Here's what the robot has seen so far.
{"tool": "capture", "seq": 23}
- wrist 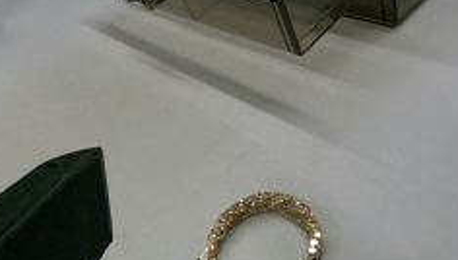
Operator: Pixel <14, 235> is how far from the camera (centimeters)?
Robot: 6.5
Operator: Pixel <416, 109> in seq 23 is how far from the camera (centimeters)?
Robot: 18.1
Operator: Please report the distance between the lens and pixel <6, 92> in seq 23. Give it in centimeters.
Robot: 32.3
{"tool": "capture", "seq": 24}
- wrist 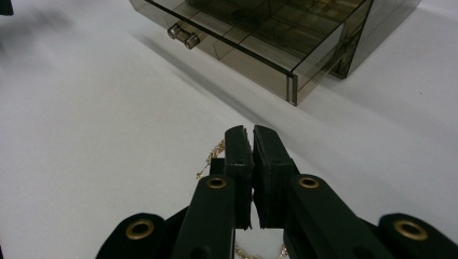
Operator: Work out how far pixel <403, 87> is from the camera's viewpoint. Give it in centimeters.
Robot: 19.3
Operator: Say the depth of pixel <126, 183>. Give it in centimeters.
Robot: 18.4
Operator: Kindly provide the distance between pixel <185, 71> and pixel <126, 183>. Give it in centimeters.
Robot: 12.6
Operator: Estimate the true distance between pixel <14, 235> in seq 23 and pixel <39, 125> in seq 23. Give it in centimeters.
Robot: 22.9
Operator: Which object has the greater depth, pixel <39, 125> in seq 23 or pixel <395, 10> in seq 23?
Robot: pixel <39, 125> in seq 23
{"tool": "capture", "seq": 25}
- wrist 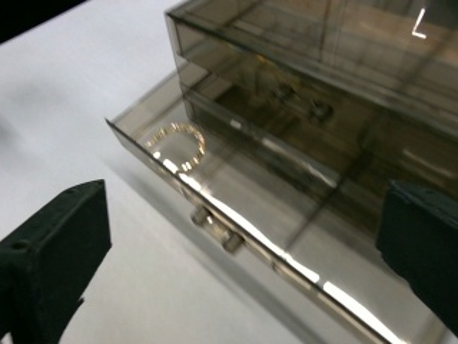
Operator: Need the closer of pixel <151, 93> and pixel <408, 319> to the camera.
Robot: pixel <408, 319>
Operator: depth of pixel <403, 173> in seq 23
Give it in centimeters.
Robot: 16.0
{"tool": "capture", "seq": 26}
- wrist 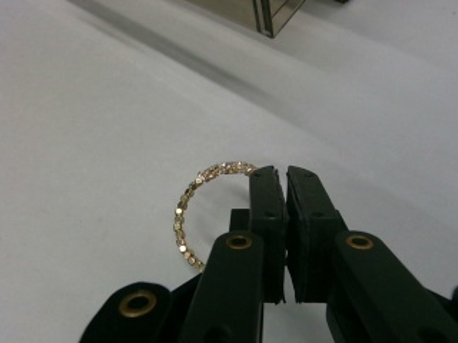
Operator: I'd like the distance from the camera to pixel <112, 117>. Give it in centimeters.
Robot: 16.9
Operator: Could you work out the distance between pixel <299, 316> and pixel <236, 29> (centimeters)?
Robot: 15.5
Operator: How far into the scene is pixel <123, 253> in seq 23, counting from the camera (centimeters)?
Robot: 18.1
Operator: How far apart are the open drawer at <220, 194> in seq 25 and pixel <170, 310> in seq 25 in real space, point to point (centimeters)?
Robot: 9.2
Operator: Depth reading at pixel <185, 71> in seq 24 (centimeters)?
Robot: 24.8
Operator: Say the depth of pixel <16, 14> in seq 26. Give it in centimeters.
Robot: 22.1
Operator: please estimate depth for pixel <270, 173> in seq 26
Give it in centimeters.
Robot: 9.6
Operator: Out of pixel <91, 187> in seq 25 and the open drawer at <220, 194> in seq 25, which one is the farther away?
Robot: open drawer at <220, 194> in seq 25
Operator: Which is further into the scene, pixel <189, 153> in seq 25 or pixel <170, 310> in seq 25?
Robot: pixel <189, 153> in seq 25
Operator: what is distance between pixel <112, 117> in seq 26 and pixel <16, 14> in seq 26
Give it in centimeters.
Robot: 12.4
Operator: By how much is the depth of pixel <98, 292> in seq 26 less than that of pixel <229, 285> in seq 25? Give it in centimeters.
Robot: 7.5
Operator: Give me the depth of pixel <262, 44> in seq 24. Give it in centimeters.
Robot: 25.0
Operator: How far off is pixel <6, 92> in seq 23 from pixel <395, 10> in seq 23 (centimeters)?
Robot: 27.3
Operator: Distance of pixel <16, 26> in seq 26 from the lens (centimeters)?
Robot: 21.6
